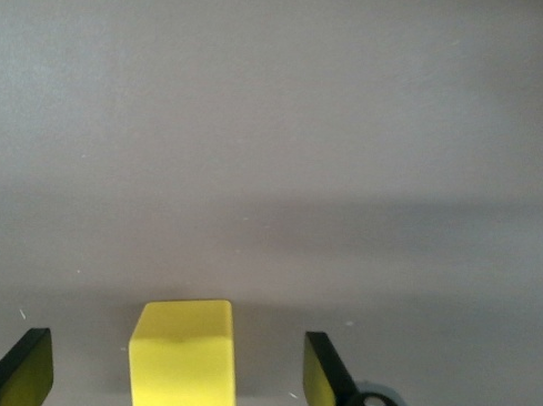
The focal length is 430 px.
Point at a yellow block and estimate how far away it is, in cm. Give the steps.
Pixel: (181, 347)
Edge pixels: (130, 368), (234, 365)
Size in the image = √((234 - 130)² + (368 - 365)²) = 104 px
Real size ≈ 4.9 cm
Distance from the camera = focal length × real size / size in the image = 430 × 4.9 / 104 = 20.3 cm
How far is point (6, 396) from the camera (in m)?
0.116
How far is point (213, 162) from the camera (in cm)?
24.1
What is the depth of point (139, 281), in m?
0.250
